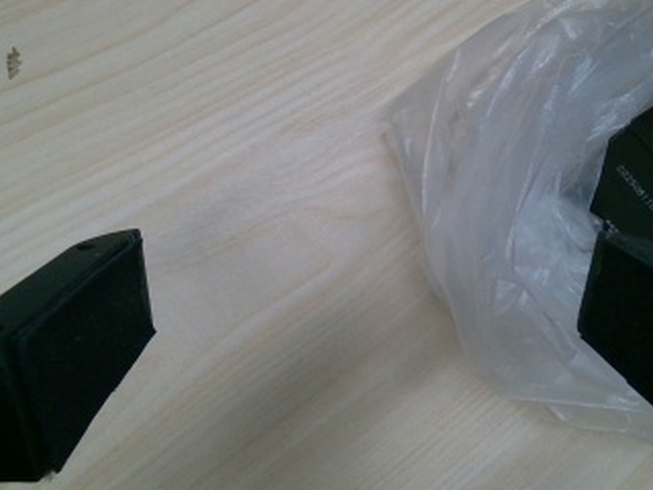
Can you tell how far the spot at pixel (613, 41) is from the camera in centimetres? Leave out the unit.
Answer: 18.4
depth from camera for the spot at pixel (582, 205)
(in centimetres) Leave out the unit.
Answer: 16.8
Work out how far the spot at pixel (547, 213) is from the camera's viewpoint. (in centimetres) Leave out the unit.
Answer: 16.5
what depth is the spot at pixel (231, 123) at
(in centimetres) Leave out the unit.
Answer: 18.8
